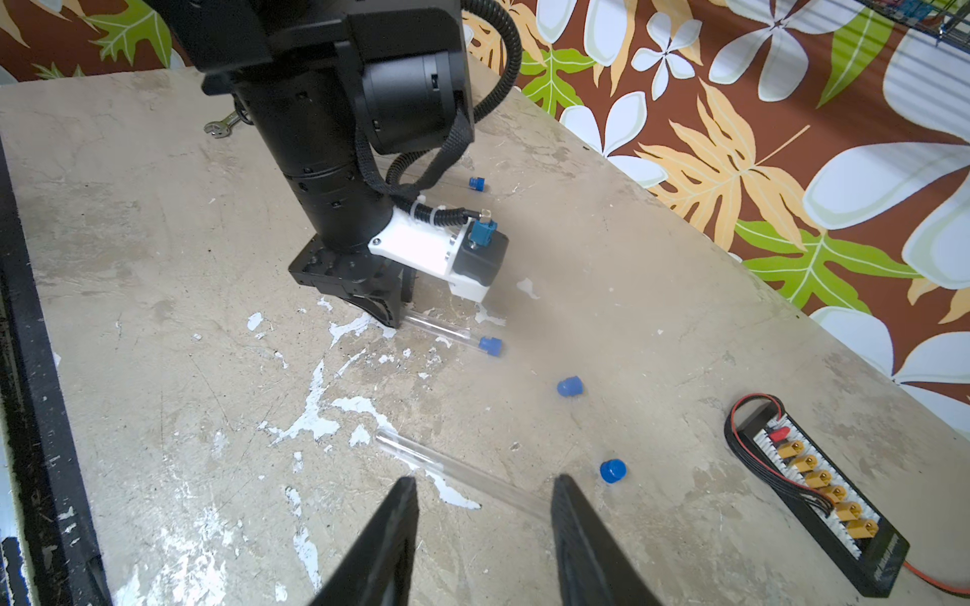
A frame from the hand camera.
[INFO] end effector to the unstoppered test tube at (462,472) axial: 12.2 cm
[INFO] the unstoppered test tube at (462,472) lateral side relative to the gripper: left
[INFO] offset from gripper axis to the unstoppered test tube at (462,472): 1.8 cm left, then 14.6 cm down
